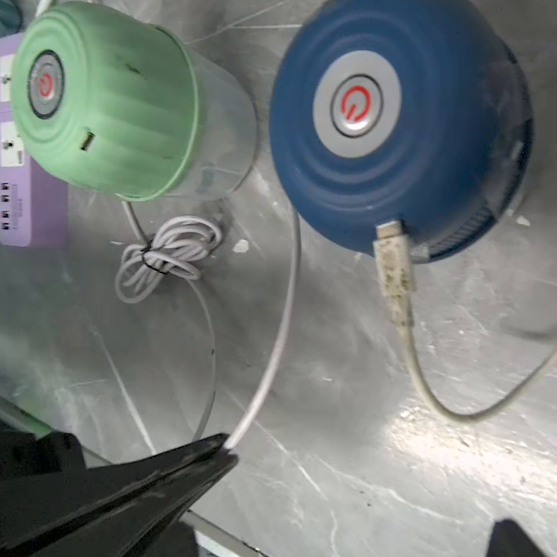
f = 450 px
In 'the mint-green ribbed dome grinder is ___ the camera than the button seen at 356,102', which phrase, farther from or closer to, would make the sentence right? Farther from
Which should you avoid if you want the smaller object, the button seen at 356,102 or the mint-green ribbed dome grinder? The mint-green ribbed dome grinder
Should someone behind the camera, looking the same way, grab the mint-green ribbed dome grinder with their right or left hand if they want to reach across their body? Right
In a mirrored copy of the camera image, which side of the mint-green ribbed dome grinder would the button seen at 356,102 appear on: right or left? Left
If the lens is focused on the mint-green ribbed dome grinder, should I tell the photographer to turn the focus nearer or farther to sharpen the button seen at 356,102? Nearer
Suppose the robot's fingers can barely span the button seen at 356,102. Would they span the mint-green ribbed dome grinder? No
